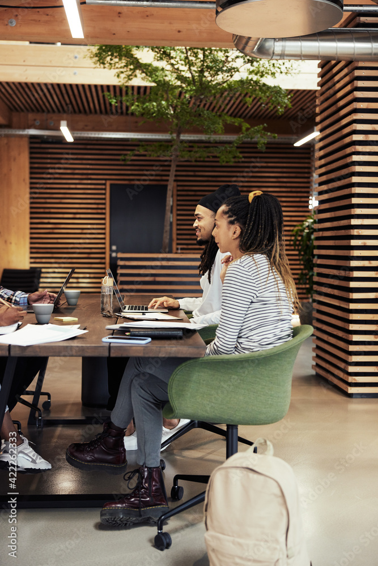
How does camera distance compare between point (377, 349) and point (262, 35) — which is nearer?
point (262, 35)

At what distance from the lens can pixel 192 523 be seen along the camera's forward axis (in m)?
2.37

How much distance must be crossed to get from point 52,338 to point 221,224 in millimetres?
911

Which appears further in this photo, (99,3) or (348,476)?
(99,3)

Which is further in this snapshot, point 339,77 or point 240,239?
point 339,77

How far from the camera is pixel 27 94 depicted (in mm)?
9078

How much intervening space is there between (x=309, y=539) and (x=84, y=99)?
8621 millimetres

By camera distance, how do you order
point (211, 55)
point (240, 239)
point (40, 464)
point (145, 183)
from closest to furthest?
point (240, 239), point (40, 464), point (211, 55), point (145, 183)

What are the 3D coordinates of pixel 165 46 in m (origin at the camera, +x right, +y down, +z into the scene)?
(-0.26, -2.55, 5.66)

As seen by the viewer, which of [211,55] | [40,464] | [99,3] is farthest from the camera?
[211,55]

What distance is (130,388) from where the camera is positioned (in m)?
2.39

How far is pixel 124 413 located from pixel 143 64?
5332 mm

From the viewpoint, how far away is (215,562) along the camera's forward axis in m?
1.71

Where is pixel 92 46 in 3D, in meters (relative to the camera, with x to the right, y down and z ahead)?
(-1.35, -3.31, 7.36)

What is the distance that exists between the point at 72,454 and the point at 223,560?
1118 millimetres

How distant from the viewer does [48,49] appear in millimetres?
8133

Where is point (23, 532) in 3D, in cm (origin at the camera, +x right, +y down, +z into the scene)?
(-70, 106, 223)

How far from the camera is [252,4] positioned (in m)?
2.82

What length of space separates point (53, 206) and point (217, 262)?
26.6 ft

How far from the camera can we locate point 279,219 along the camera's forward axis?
7.72ft

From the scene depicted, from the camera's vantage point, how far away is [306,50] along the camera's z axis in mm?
4711

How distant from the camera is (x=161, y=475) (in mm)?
2295

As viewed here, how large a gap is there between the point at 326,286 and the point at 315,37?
2304mm
